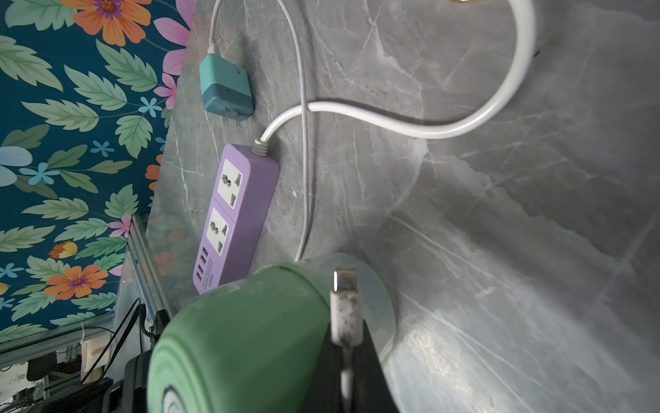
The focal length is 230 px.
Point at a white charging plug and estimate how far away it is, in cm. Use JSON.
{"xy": [344, 297], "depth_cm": 7.5}
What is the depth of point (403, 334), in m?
0.151
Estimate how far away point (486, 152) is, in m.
0.124
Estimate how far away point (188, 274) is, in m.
0.343
